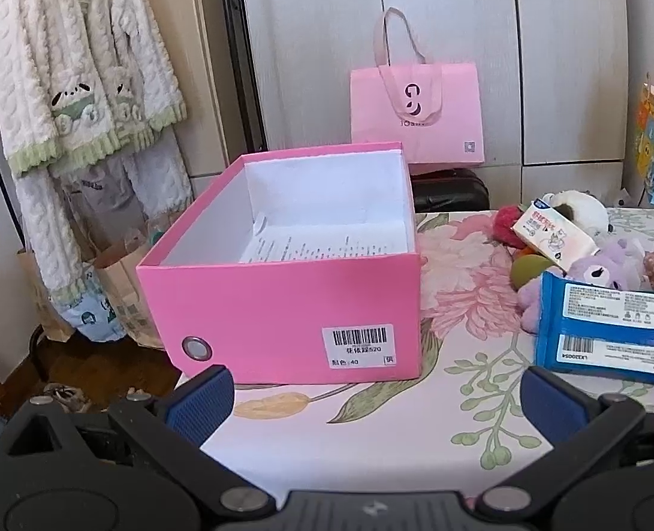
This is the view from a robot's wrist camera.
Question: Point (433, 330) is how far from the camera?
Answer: About 37.3 cm.

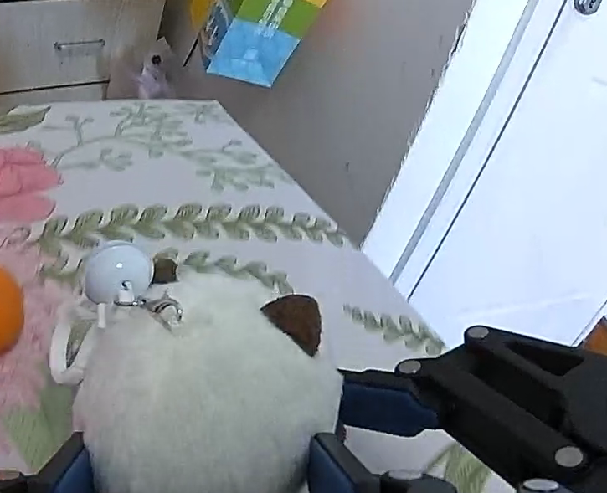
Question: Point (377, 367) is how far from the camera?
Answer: About 32.3 cm.

